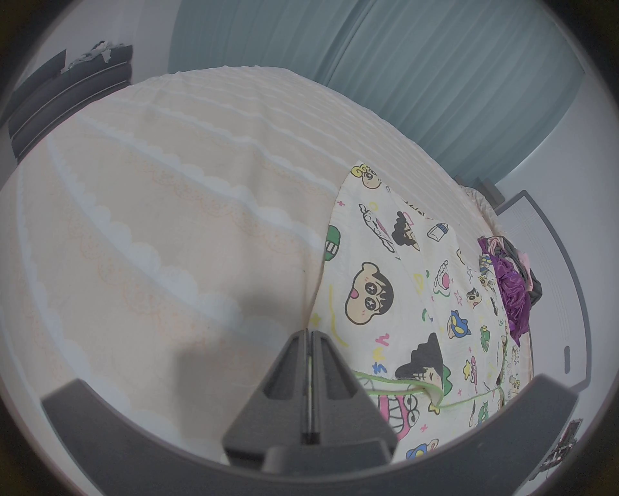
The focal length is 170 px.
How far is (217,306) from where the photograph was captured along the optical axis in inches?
3.24

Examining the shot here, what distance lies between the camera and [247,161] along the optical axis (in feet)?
0.481

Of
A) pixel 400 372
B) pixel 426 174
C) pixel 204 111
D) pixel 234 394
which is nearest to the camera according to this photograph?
pixel 234 394

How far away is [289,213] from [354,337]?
0.339 feet

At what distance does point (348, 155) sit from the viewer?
0.249 metres

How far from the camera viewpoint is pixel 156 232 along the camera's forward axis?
85 millimetres

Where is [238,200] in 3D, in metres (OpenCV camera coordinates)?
(-0.054, -0.037, 0.121)

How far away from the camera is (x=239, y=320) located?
0.274 ft

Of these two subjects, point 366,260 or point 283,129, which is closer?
point 366,260

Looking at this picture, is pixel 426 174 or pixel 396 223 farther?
pixel 426 174

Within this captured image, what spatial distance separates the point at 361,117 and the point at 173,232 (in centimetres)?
69.4

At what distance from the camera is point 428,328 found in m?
0.127

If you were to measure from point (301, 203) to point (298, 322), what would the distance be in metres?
0.098

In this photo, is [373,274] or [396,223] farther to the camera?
[396,223]

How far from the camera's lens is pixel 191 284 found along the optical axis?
0.268 ft

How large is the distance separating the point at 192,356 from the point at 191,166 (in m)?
0.144

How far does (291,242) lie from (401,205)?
17.9 centimetres

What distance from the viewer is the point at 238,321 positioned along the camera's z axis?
0.083m

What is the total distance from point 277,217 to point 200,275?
6.8 cm

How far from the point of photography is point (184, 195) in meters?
0.105

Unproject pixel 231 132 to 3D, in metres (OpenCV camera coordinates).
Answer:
(-0.092, -0.139, 0.165)

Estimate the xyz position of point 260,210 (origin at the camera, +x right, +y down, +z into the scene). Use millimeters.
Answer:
(-37, -29, 125)

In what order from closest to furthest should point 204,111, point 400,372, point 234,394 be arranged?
point 234,394 < point 400,372 < point 204,111
